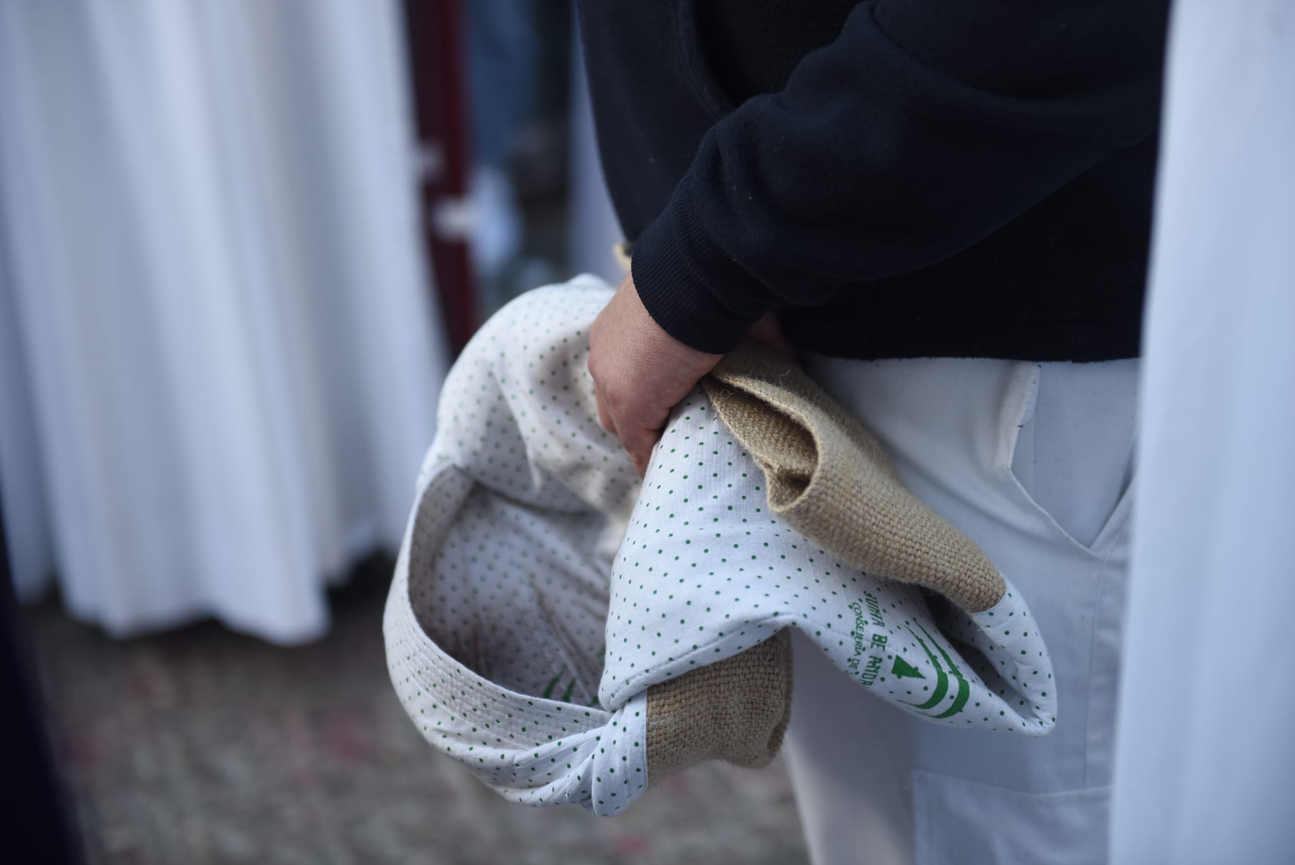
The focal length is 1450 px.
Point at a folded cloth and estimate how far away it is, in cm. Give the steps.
Location: (668, 573)
Endpoints: (410, 537), (1041, 641)
Apparent size = √((1041 - 410)² + (641 - 537)²) = 640 px
Real size ≈ 34.0 cm
Depth = focal length × real size / apparent size = 1450 × 34.0 / 640 = 77.0 cm
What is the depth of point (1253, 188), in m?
0.581
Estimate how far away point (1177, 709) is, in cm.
61.9
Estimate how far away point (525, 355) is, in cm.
86.8
